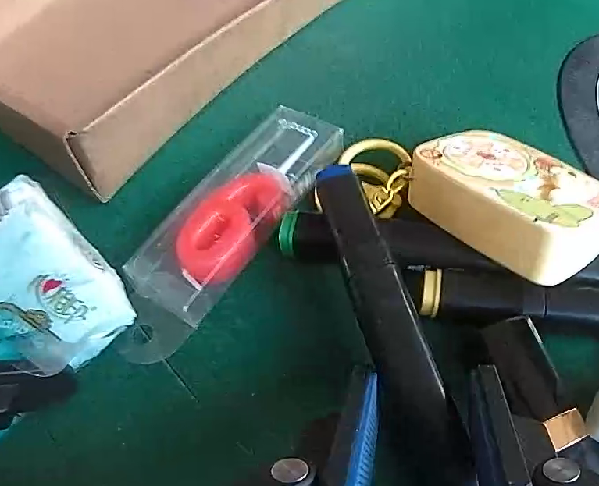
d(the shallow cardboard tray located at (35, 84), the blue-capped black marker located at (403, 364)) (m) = 0.236
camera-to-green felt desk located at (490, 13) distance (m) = 0.238
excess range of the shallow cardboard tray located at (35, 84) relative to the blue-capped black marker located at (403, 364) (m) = 0.114
